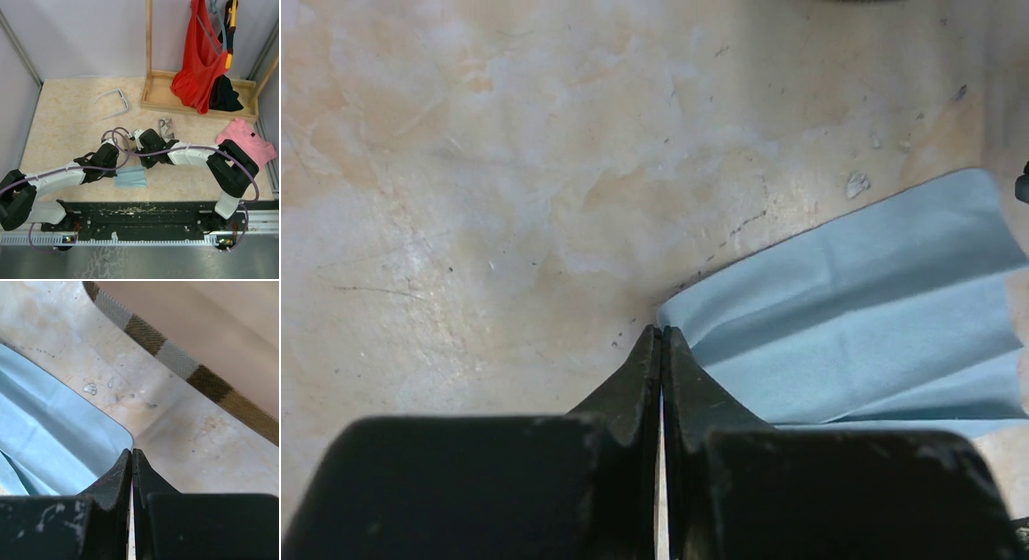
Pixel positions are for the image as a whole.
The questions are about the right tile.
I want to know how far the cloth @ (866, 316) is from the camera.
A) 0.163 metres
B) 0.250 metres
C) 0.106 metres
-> A) 0.163 metres
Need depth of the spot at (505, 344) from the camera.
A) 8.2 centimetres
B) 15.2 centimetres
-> B) 15.2 centimetres
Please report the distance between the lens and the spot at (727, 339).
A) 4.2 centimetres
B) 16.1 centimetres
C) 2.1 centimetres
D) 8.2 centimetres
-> B) 16.1 centimetres
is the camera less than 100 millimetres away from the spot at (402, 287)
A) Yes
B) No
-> B) No
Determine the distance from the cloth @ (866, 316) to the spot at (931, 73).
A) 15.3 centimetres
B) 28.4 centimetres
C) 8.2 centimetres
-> C) 8.2 centimetres
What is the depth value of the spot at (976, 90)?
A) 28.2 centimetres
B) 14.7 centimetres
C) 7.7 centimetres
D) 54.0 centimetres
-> B) 14.7 centimetres
